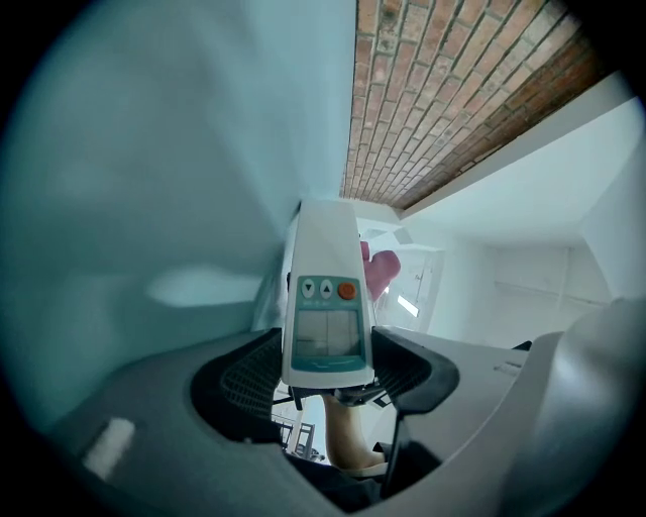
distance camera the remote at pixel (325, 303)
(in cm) 9.3 centimetres from the camera.
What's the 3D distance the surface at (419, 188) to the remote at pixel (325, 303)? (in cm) About 126.3 centimetres apart.
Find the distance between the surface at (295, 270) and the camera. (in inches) 4.0 inches or so.
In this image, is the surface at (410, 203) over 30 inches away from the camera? yes
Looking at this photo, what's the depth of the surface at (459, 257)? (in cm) Its depth is about 153.5 centimetres.
